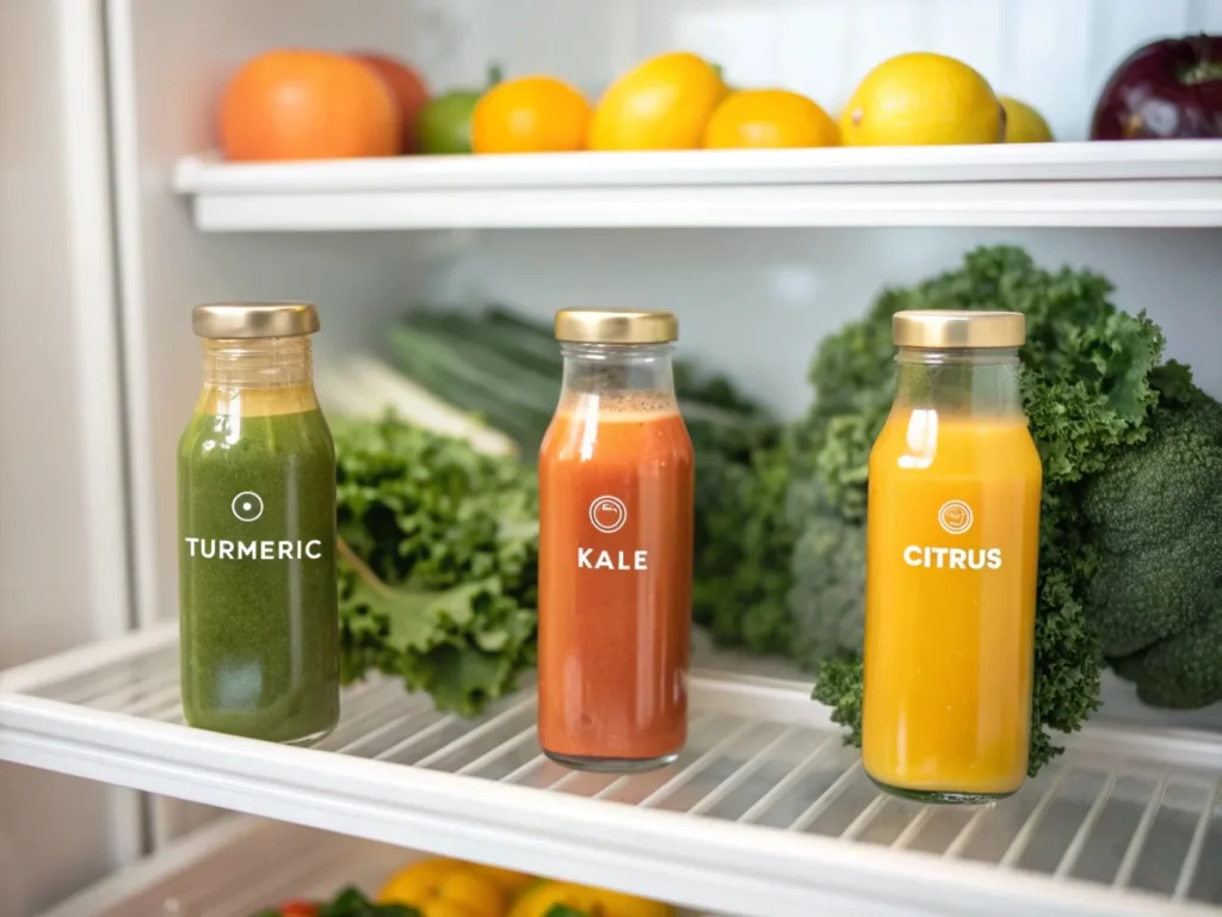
Query: How far off is the orange fruit at (307, 109) from the gold bottle cap at (957, 328)?
Result: That's roughly 13.3 inches.
Query: Please work out how wide the glass juice bottle at (954, 565) is.
Result: About 2.3 inches.
Query: Kindly provide the distance between the green juice bottle at (259, 533) and the yellow citrus fruit at (921, 104).
Result: It's about 12.2 inches.
Query: Give me the width of the green juice bottle at (259, 533), please.
Result: 2.3 inches or so.
Query: How long is the green juice bottle at (259, 533) in reality?
Result: 6.6 inches end to end.
